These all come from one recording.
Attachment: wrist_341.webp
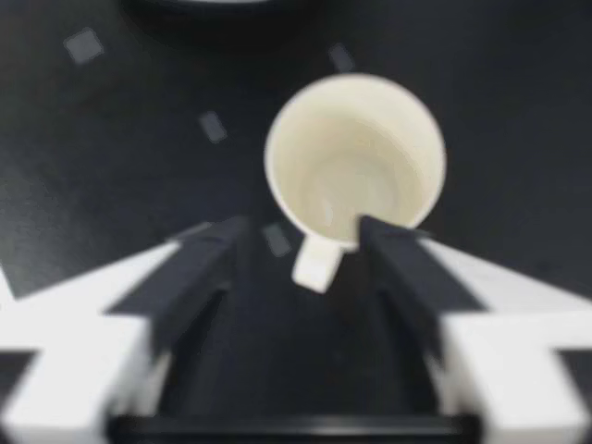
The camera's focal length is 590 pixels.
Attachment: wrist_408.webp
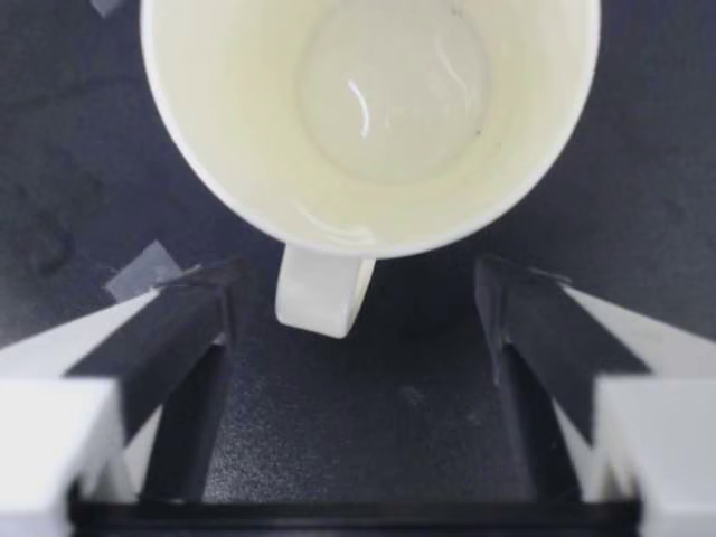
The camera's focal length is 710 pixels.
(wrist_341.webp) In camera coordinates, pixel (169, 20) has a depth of 0.372 metres.
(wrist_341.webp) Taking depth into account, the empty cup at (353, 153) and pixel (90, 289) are 0.281 metres apart.
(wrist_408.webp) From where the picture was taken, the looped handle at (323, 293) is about 0.142 metres away.
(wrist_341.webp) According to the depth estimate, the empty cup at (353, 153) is 0.348 metres from the camera.
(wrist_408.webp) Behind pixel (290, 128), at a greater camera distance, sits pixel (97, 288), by 0.034 metres.
